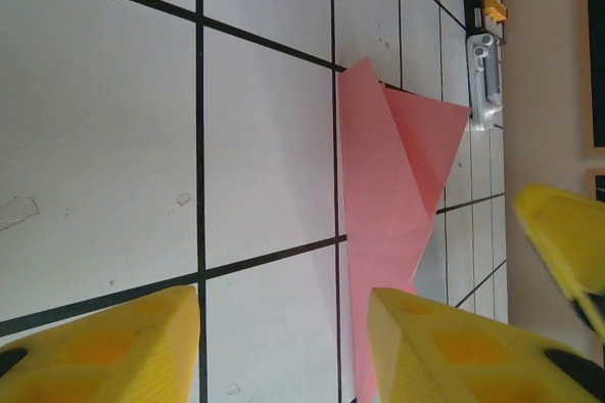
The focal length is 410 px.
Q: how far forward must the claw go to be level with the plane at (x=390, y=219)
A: ~123 mm.
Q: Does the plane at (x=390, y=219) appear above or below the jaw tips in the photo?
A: Above.
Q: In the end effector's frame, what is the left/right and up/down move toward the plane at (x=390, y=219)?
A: 63 mm right, 61 mm down.
